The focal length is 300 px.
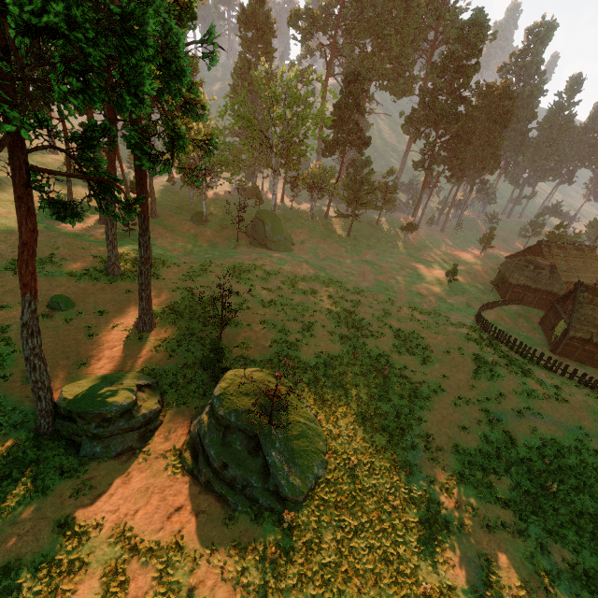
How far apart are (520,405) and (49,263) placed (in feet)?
136

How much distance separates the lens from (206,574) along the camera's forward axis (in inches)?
463

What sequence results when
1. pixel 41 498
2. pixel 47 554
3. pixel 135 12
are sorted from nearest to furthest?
pixel 135 12 < pixel 47 554 < pixel 41 498

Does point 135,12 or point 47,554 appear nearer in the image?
point 135,12

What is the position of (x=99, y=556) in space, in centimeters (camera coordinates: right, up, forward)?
(-767, -990, 1150)

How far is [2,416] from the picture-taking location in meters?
15.3

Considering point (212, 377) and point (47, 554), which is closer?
point (47, 554)

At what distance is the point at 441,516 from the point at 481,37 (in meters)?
70.0

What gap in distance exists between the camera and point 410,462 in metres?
17.6

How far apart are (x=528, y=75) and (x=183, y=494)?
345 ft

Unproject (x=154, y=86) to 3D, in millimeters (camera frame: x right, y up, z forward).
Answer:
(-3832, 5643, 7938)

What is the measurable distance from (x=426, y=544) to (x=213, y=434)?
1137 centimetres

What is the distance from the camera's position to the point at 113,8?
739 centimetres

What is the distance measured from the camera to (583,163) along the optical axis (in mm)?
78500

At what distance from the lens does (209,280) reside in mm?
33031

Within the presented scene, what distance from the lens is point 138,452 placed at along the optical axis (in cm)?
1533

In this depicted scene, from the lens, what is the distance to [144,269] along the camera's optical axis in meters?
21.7

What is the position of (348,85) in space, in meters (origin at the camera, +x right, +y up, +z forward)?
(7.87, 34.25, 47.97)

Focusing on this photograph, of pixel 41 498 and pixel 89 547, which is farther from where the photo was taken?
pixel 41 498

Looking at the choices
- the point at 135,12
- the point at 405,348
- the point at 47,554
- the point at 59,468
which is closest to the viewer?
the point at 135,12

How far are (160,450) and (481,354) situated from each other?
26642 mm

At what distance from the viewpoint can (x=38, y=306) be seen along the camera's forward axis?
23.1m

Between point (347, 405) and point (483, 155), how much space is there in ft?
224
